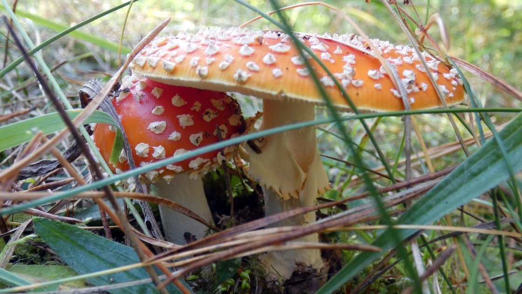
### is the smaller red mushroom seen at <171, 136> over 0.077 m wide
Nope.

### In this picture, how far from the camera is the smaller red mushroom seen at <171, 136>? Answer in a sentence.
In camera coordinates, the smaller red mushroom seen at <171, 136> has a depth of 0.166 m.

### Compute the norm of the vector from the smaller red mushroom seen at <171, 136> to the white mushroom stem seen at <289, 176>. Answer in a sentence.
From the smaller red mushroom seen at <171, 136> to the white mushroom stem seen at <289, 176> it is 0.055 m.

